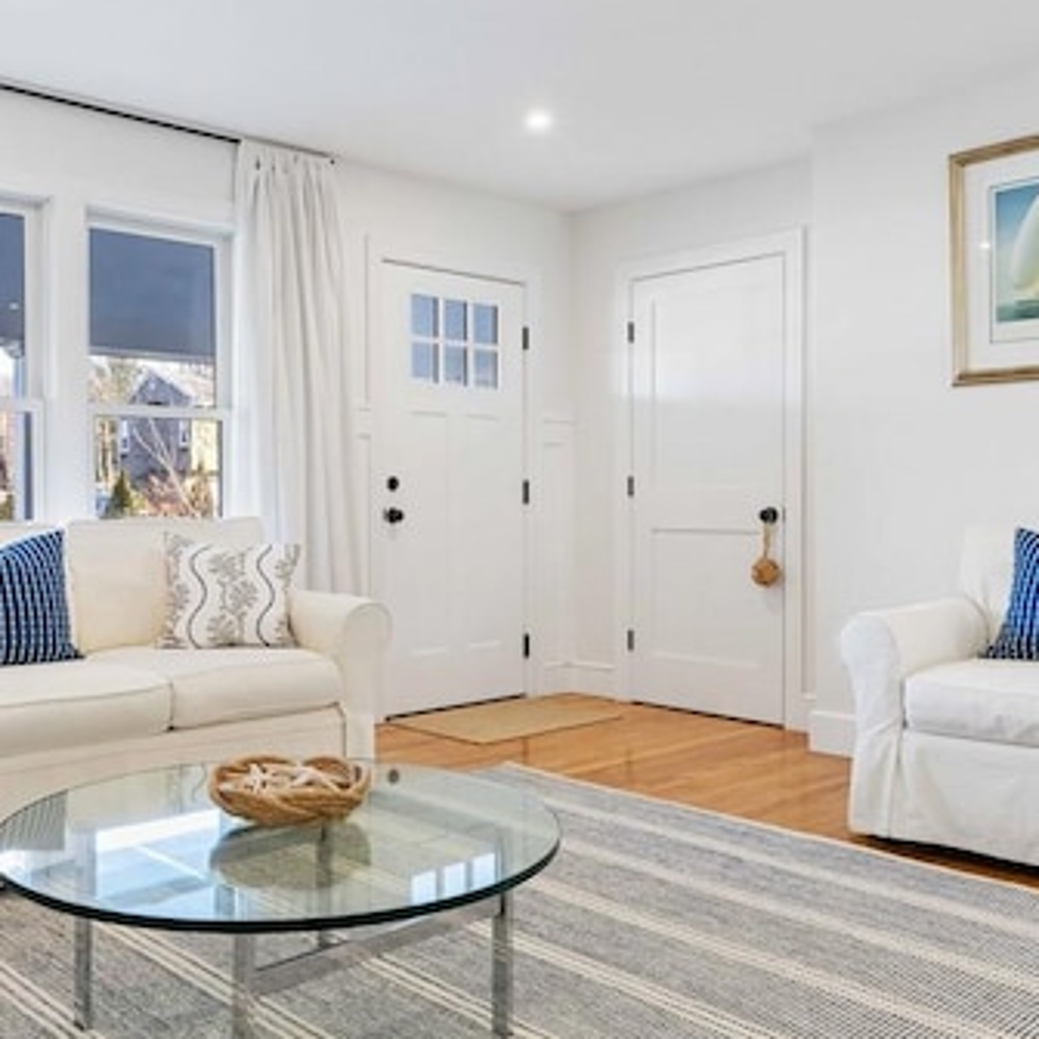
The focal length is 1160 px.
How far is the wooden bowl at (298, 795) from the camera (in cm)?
215.8
